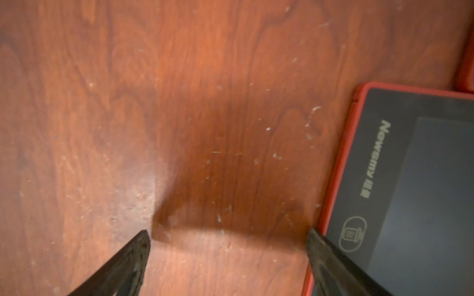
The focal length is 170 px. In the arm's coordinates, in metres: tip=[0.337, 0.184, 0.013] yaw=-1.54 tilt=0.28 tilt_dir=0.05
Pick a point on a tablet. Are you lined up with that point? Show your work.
Tablet: at (410, 179)
Spot straight below the gripper: (232, 240)
Gap right in the picture ~ 0.092 m
Gap up in the picture ~ 0.036 m
Picture right, in the arm's axes = (cos(yaw), sin(yaw)) = (cos(-1.54), sin(-1.54)) = (0.031, -1.000)
Picture up, in the arm's axes = (-sin(yaw), cos(yaw)) = (1.000, 0.031)
Move = gap right * picture right + gap up * picture up = 0.092 * (0.031, -1.000) + 0.036 * (1.000, 0.031) = (0.039, -0.091) m
Goal = tip + move = (0.337, 0.184) + (0.039, -0.091) = (0.376, 0.093) m
Distance to move = sqrt(0.039**2 + (-0.091)**2) = 0.099 m
Lined up (within 0.02 m)? 0.099 >= 0.02, so no
